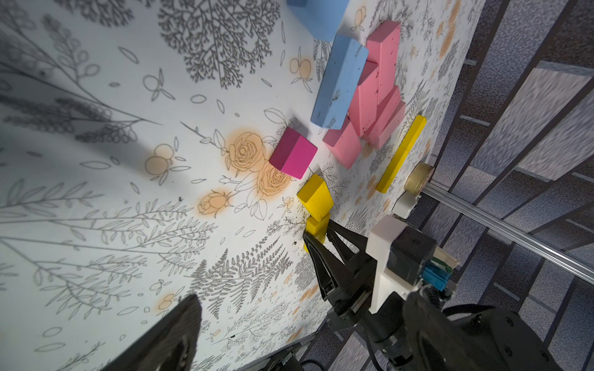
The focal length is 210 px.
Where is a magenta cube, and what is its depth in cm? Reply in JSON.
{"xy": [293, 152], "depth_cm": 15.4}
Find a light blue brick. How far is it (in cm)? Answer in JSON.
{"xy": [339, 84], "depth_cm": 15.5}
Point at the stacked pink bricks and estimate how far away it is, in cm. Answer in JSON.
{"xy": [370, 102], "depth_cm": 20.4}
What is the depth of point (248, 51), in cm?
11.1
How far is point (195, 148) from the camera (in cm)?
11.5
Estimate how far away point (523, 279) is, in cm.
70.7
